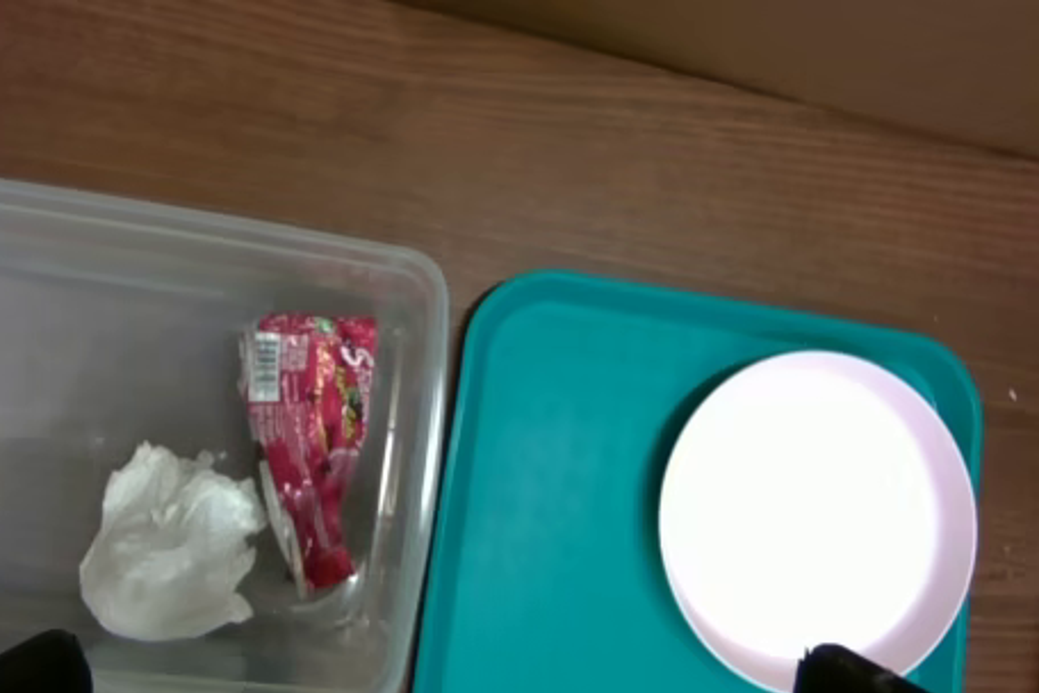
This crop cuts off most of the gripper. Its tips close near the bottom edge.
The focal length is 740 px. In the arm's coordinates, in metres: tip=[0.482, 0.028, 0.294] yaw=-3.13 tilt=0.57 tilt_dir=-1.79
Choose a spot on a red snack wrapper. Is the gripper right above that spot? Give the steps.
Red snack wrapper: pixel (308, 354)
Spot straight below the gripper: (357, 532)
Gap right in the picture ≈ -0.027 m
Gap up in the picture ≈ 0.089 m
Picture right, in the arm's axes = (cos(yaw), sin(yaw)) = (cos(-3.13), sin(-3.13)) = (-1.000, -0.012)
Picture up, in the arm's axes = (-sin(yaw), cos(yaw)) = (0.012, -1.000)
Move = gap right × picture right + gap up × picture up = -0.027 × (-1.000, -0.012) + 0.089 × (0.012, -1.000) = (0.028, -0.089) m
Goal = tip + move = (0.482, 0.028) + (0.028, -0.089) = (0.510, -0.061) m
Length of the move = √(0.028² + (-0.089)²) = 0.093 m
Lined up (within 0.02 m)? 0.093 ≥ 0.02, so no
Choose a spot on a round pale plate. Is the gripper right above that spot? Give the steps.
Round pale plate: pixel (819, 523)
Spot straight below the gripper: (357, 532)
Gap right in the picture ≈ 0.261 m
Gap up in the picture ≈ 0.006 m
Picture right, in the arm's axes = (cos(yaw), sin(yaw)) = (cos(-3.13), sin(-3.13)) = (-1.000, -0.012)
Picture up, in the arm's axes = (-sin(yaw), cos(yaw)) = (0.012, -1.000)
Move = gap right × picture right + gap up × picture up = 0.261 × (-1.000, -0.012) + 0.006 × (0.012, -1.000) = (-0.261, -0.009) m
Goal = tip + move = (0.482, 0.028) + (-0.261, -0.009) = (0.221, 0.019) m
Length of the move = √((-0.261)² + (-0.009)²) = 0.261 m
Lined up (within 0.02 m)? 0.261 ≥ 0.02, so no
